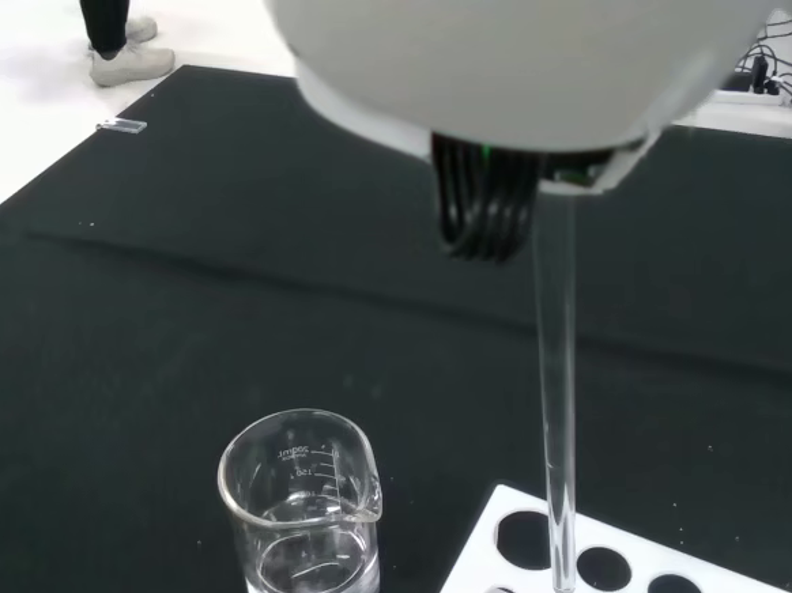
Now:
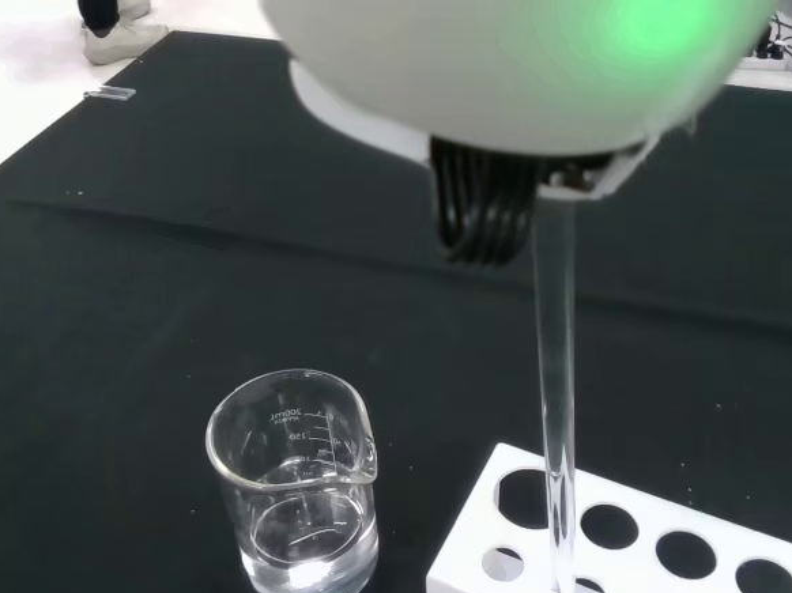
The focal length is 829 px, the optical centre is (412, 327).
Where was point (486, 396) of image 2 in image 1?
[485, 433]
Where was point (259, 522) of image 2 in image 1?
[264, 555]
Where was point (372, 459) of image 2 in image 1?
[377, 497]
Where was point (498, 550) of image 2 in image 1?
[498, 589]
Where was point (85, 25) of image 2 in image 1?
[92, 47]
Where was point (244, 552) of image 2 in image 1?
[250, 584]
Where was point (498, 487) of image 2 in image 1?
[497, 528]
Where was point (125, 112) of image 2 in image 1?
[135, 145]
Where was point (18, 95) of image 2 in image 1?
[23, 116]
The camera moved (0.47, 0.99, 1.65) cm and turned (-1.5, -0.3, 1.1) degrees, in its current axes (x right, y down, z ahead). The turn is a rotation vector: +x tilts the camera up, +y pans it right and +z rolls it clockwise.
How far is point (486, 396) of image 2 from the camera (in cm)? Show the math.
Same point in image 1: (485, 433)
Lens distortion: small
Corrected for the turn = (485, 433) rotated by (1.5, 0.3, -1.1) degrees = (491, 410)
Disparity in y = 410 - 396 = 14 px
Pixels from centre = 410 - 327 = 83 px
Depth = (focal length * move down - pixels from centre * move ahead) / disparity = (829 * 0.99 - 83 * 1.65) / 14 = (820.71 - 136.95) / 14 = 683.76 / 14 = 48.8 cm
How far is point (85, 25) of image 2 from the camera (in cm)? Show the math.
Same point in image 1: (92, 47)
Lens distortion: small
Corrected for the turn = (92, 47) rotated by (1.5, 0.3, -1.1) degrees = (89, 29)
Disparity in x = 89 - 85 = 4 px, too small to triangulate
Estimated depth: about 265.7 cm
